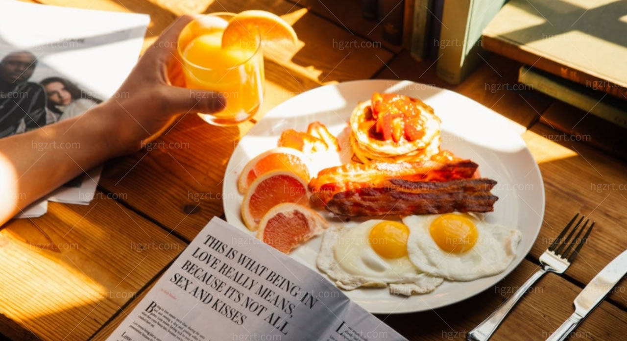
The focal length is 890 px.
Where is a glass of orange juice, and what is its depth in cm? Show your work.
Position in the image: (223, 67)
Edges: (197, 18), (250, 117)
Apparent span = √((250 − 197)² + (117 − 18)²) = 112 px
Real span ≈ 9.8 cm
Depth = focal length × real span / apparent span = 890 × 9.8 / 112 = 77.9 cm
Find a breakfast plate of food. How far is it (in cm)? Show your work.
Position in the image: (388, 192)
Edges: (228, 165), (541, 215)
Apparent span = √((541 − 228)² + (215 − 165)²) = 317 px
Real span ≈ 26.1 cm
Depth = focal length × real span / apparent span = 890 × 26.1 / 317 = 73.3 cm
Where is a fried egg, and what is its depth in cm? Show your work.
Position in the image: (372, 257)
Edges: (322, 242), (441, 279)
Apparent span = √((441 − 322)² + (279 − 242)²) = 125 px
Real span ≈ 9.6 cm
Depth = focal length × real span / apparent span = 890 × 9.6 / 125 = 68.4 cm
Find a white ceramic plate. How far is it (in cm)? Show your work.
Position in the image: (456, 137)
Edges: (245, 137), (543, 200)
Apparent span = √((543 − 245)² + (200 − 137)²) = 305 px
Real span ≈ 26.2 cm
Depth = focal length × real span / apparent span = 890 × 26.2 / 305 = 76.5 cm
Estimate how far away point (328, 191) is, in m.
0.732
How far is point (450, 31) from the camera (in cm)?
79.9
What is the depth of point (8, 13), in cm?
90.6
